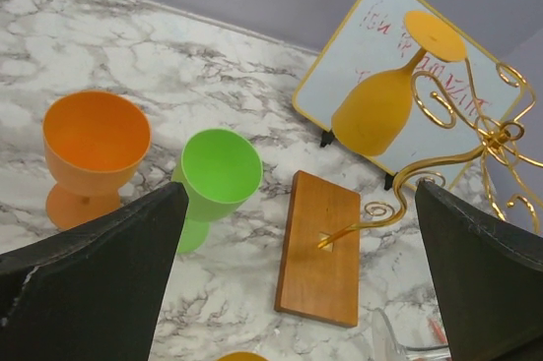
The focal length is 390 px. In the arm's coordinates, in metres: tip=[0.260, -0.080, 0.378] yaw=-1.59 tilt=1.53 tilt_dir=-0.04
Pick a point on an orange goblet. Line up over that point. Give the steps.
Orange goblet: at (97, 134)
Where the gripper would land: (132, 342)
Error right in the picture ≈ -0.097 m
Error up in the picture ≈ 0.160 m
Picture right, in the arm's axes = (cos(yaw), sin(yaw)) = (cos(-1.59), sin(-1.59)) = (-0.019, -1.000)
Picture up, in the arm's axes = (-sin(yaw), cos(yaw)) = (1.000, -0.019)
Move = error right × picture right + error up × picture up = -0.097 × (-0.019, -1.000) + 0.160 × (1.000, -0.019) = (0.162, 0.094) m
New position = tip + move = (0.260, -0.080) + (0.162, 0.094) = (0.422, 0.014) m
Length of the move = √(0.162² + 0.094²) = 0.187 m
Already lined up (within 0.02 m)? 0.187 ≥ 0.02, so no
